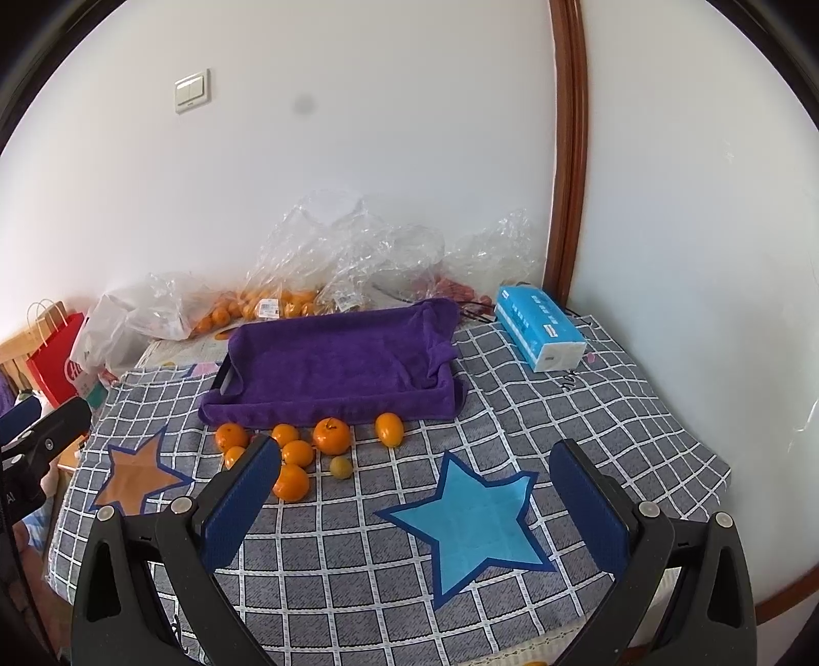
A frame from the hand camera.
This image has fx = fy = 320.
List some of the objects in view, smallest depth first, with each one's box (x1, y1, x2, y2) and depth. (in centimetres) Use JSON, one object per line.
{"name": "orange fruit", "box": [272, 464, 310, 502], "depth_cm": 27.3}
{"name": "orange fruit", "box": [224, 446, 245, 469], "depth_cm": 29.4}
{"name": "orange fruit", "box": [281, 440, 315, 468], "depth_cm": 30.8}
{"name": "orange fruit", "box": [215, 423, 249, 453], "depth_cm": 31.4}
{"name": "orange fruit", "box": [313, 418, 351, 456], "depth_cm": 31.9}
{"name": "orange fruit", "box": [270, 423, 299, 447], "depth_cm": 32.7}
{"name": "orange fruit", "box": [375, 412, 404, 448], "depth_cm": 33.7}
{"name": "blue tissue pack", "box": [495, 285, 586, 372], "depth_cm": 40.7}
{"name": "purple towel", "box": [199, 299, 463, 429], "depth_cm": 44.9}
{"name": "orange fruit", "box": [283, 302, 300, 319], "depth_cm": 54.7}
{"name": "orange fruit", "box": [210, 306, 231, 328], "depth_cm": 55.0}
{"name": "clear plastic bag", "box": [240, 191, 443, 318], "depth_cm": 56.6}
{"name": "clear plastic bag", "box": [435, 209, 547, 311], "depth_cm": 57.0}

